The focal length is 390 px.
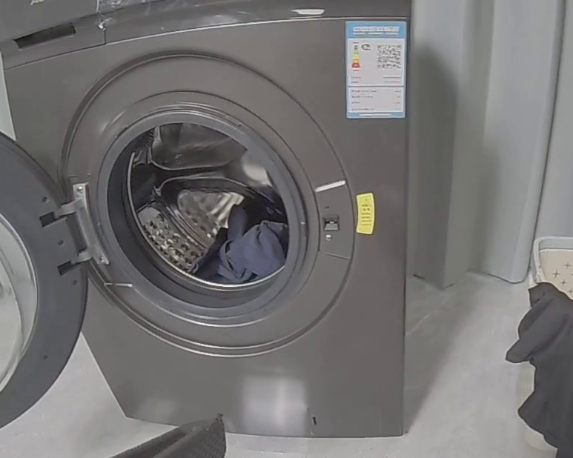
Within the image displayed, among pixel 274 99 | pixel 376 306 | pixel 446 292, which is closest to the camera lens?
pixel 274 99

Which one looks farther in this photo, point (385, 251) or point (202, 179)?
point (202, 179)

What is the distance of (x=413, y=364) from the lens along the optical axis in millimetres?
846

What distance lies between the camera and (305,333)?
58.5 centimetres

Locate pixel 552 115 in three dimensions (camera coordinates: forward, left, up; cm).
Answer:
(85.1, -70.6, 32.2)

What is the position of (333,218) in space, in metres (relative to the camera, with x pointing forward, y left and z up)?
(0.498, -0.059, 0.013)

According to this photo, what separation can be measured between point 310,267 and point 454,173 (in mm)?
601

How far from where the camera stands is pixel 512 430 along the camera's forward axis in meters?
0.61

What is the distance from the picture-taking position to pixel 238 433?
74.4 cm

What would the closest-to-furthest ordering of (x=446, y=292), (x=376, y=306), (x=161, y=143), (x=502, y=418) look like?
1. (x=376, y=306)
2. (x=502, y=418)
3. (x=161, y=143)
4. (x=446, y=292)

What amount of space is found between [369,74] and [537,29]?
706 millimetres

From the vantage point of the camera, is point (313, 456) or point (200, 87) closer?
point (200, 87)

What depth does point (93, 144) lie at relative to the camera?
1.786 ft

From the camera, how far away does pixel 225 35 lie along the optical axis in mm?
427

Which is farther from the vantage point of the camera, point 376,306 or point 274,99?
point 376,306

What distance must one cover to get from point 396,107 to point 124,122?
35.9 centimetres

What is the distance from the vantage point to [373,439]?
0.68m

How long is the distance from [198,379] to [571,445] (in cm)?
61.9

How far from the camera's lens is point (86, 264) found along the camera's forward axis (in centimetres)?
61.8

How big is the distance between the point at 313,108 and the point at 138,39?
23.7cm

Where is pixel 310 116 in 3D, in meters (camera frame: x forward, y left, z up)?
(0.449, -0.024, 0.133)

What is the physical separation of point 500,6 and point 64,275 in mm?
1109

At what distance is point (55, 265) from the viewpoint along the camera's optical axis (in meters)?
0.55
